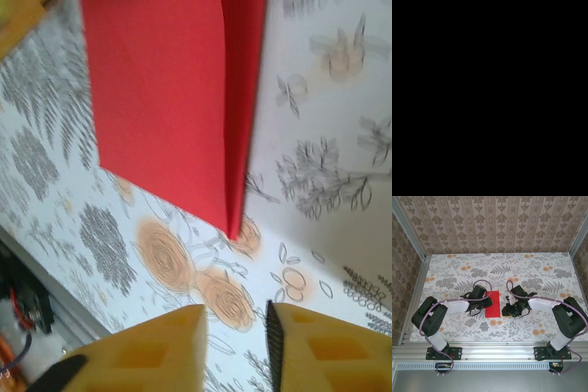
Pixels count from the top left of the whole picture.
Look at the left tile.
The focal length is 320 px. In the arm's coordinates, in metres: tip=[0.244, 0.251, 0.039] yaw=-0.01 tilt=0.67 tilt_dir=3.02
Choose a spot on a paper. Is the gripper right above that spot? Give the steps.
Paper: pixel (168, 107)
Spot straight below the gripper: (286, 271)
Error right in the picture ≈ -0.051 m
Error up in the picture ≈ 0.054 m
Picture right, in the arm's axes = (cos(yaw), sin(yaw)) = (cos(-0.01), sin(-0.01)) = (1.000, -0.010)
Picture up, in the arm's axes = (-sin(yaw), cos(yaw)) = (0.010, 1.000)
Move = error right × picture right + error up × picture up = -0.051 × (1.000, -0.010) + 0.054 × (0.010, 1.000) = (-0.050, 0.055) m
Goal = tip + move = (0.244, 0.251) + (-0.050, 0.055) = (0.194, 0.306) m
Length of the move = √((-0.050)² + 0.055²) = 0.074 m
Lined up (within 0.02 m)? 0.074 ≥ 0.02, so no
